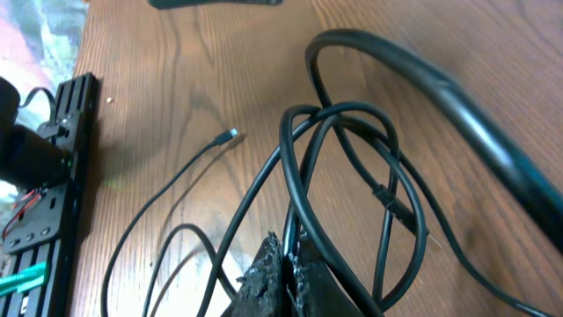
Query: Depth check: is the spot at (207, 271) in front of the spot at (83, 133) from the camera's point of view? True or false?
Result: true
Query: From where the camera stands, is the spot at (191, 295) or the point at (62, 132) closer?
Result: spot at (191, 295)
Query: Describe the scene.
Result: Several black cables loop and cross over a brown wood-grain surface, with one thick cable close to the camera at the right. A black slotted structure runs along the left edge, next to a dark rounded object and a bit of green. Another black object is partly visible at the top.
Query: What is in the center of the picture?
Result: A tangle of black cables
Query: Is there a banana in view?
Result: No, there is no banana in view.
